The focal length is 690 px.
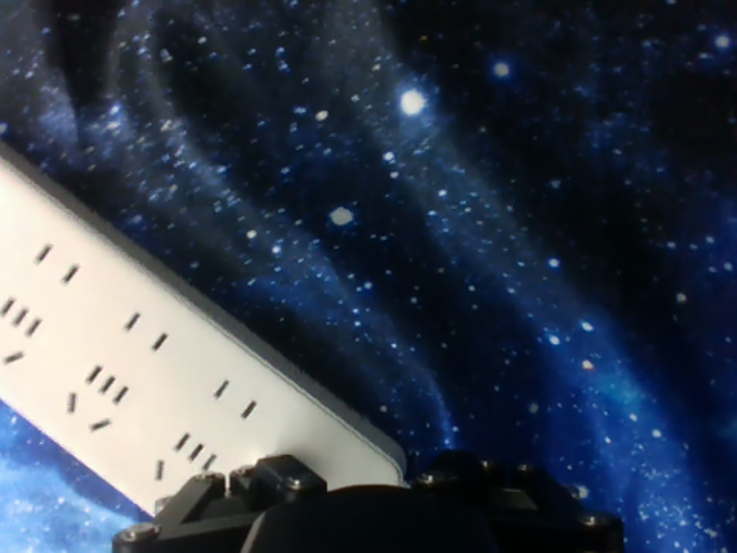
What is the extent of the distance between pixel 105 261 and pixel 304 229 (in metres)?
0.08

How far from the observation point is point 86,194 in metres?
0.29

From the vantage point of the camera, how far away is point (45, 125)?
28.7 cm

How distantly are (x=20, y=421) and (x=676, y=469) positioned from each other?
27.0 cm

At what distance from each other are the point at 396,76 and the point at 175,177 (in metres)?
0.10

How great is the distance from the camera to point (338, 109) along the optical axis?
0.903ft

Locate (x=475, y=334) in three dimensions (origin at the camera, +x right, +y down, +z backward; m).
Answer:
(0.042, 0.023, -0.275)

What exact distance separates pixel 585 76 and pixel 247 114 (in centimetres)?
13.3

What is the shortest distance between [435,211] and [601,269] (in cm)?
6.8

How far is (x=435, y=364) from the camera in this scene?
0.28 meters

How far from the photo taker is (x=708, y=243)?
26.5 cm

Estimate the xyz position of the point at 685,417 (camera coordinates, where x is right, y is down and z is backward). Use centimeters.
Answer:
(12.4, 5.5, -27.0)

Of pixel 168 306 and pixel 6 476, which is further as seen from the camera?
pixel 6 476

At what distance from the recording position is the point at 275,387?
0.26 m

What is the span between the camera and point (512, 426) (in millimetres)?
276

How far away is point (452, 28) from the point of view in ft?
0.88

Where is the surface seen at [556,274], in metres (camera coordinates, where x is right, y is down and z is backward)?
(0.073, -0.001, -0.270)

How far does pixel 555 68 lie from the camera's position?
26.5 centimetres

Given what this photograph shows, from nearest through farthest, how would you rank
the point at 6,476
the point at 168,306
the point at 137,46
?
the point at 168,306 < the point at 137,46 < the point at 6,476

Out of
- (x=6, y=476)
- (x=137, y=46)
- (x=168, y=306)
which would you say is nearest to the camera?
(x=168, y=306)

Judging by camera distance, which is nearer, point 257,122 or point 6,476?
point 257,122

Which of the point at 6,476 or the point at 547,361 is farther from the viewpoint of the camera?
the point at 6,476

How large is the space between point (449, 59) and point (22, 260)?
0.18m
